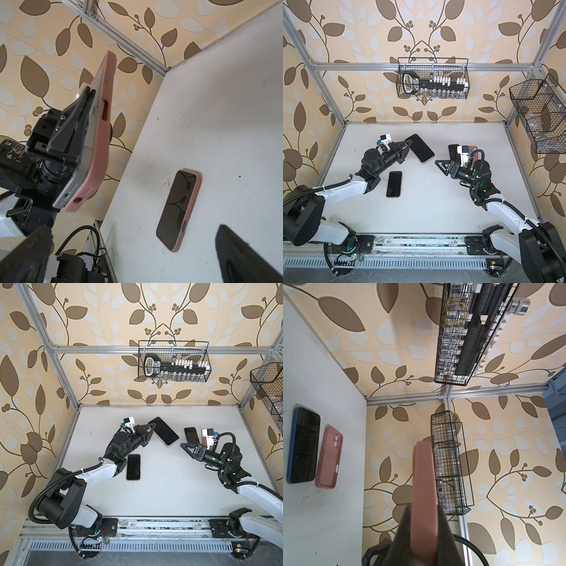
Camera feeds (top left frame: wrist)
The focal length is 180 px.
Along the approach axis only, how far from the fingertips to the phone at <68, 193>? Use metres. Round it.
Something like 0.03 m.
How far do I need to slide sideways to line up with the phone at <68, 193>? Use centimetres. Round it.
Roughly 4 cm left for the phone at <68, 193>.
